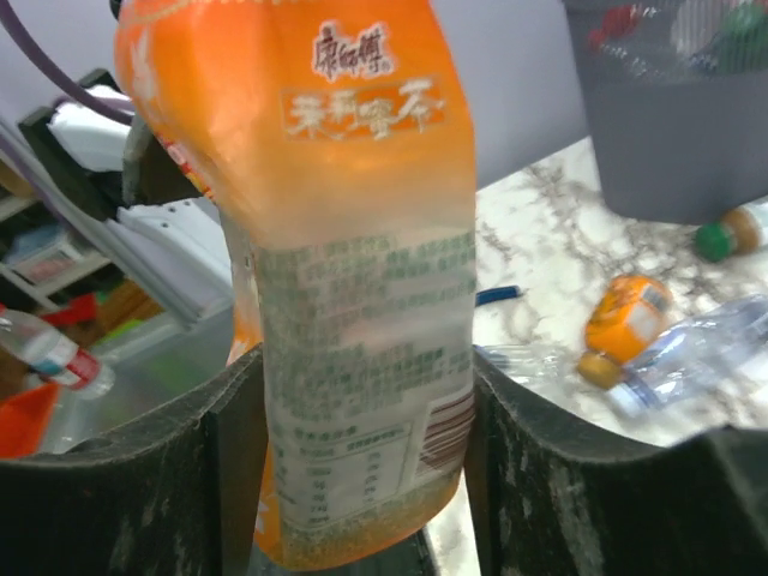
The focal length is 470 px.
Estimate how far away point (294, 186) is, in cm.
9.5
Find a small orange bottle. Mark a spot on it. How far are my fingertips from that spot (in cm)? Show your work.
Where the fingertips would meet: pixel (369, 353), depth: about 14.9 cm
Small orange bottle: pixel (628, 318), depth: about 46.0 cm
Forward = object depth - fingertip depth = 46.0 - 14.9 = 31.1 cm
Right of the fingertips: about 24.2 cm
Down from the fingertips: about 0.7 cm
Total distance = sqrt(forward^2 + right^2 + down^2) = sqrt(31.1^2 + 24.2^2 + 0.7^2) = 39.4 cm
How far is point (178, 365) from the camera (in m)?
0.794
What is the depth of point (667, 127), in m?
0.491
